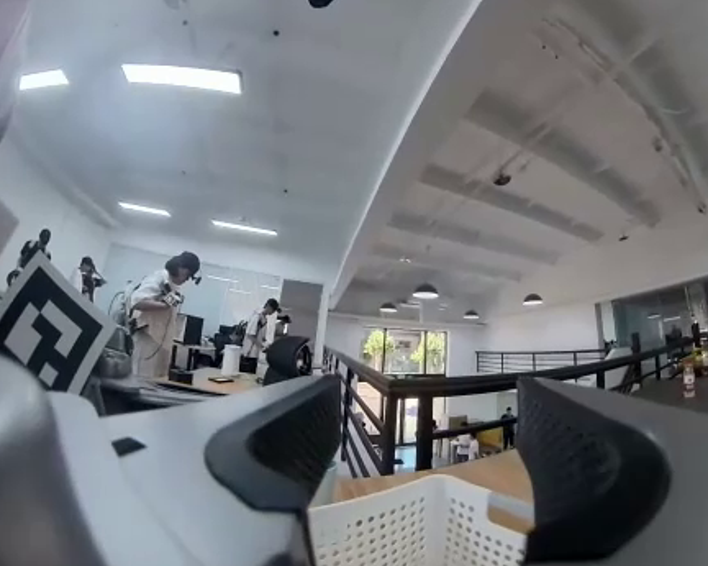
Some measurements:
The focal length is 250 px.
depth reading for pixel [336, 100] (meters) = 2.52
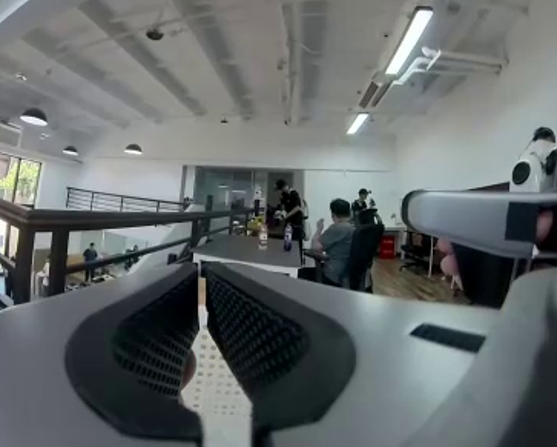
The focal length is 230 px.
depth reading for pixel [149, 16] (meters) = 2.04
